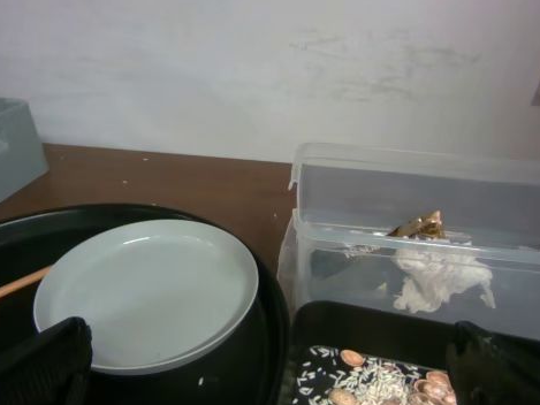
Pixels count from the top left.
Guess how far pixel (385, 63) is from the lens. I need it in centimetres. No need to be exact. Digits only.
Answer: 53
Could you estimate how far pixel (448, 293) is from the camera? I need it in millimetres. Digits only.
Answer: 278
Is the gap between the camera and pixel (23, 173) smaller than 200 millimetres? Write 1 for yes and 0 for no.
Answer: 0
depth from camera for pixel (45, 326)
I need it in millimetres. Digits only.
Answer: 280
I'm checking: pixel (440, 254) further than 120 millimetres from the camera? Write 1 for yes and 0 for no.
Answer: 1
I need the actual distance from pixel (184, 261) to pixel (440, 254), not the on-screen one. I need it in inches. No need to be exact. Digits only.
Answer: 9
